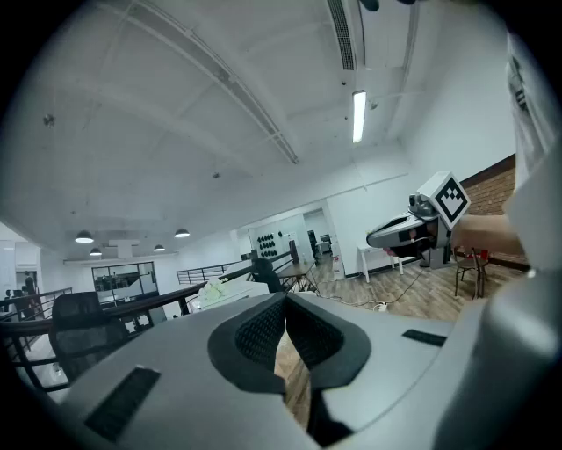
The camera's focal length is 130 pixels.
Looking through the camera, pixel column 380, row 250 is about 2.81m away.
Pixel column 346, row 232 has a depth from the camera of 3.23m.
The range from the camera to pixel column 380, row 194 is 2.88m.
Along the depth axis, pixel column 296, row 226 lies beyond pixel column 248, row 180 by 1.15m.
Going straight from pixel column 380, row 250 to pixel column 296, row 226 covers 3.25m.
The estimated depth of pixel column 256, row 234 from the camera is 5.96m.
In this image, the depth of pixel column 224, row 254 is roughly 4.84m.
